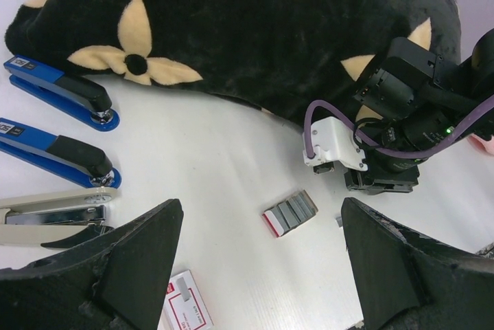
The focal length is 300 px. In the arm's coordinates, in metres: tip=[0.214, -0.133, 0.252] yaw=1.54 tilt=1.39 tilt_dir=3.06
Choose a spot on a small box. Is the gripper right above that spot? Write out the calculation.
Small box: pixel (182, 291)
Where the gripper would land: (214, 276)
Error right in the image ≈ -0.035 m
Error up in the image ≈ -0.019 m
Image right, in the arm's axes = (cos(yaw), sin(yaw)) = (cos(1.54), sin(1.54)) = (0.031, 1.000)
Image up, in the arm's axes = (-sin(yaw), cos(yaw)) = (-1.000, 0.031)
Move = error right × image right + error up × image up = -0.035 × (0.031, 1.000) + (-0.019) × (-1.000, 0.031) = (0.018, -0.036) m
New position = tip + move = (0.214, -0.133) + (0.018, -0.036) = (0.232, -0.169) m
Distance to move = √(0.018² + (-0.036)²) = 0.040 m
Lined up (within 0.02 m)? 0.040 ≥ 0.02, so no
